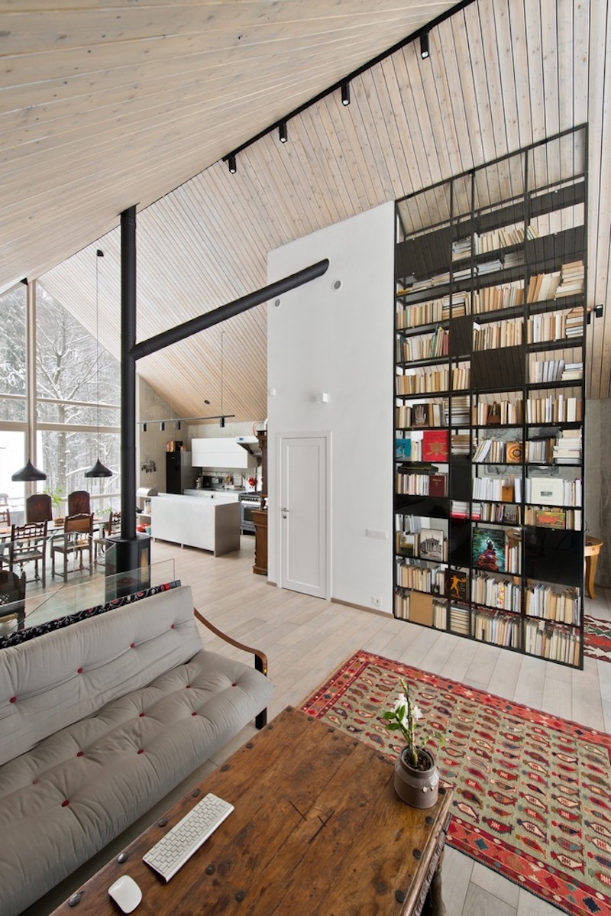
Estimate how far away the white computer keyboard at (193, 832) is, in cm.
132.6
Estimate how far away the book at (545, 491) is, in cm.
347.1
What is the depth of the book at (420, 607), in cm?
417.2
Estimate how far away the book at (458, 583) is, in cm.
397.1
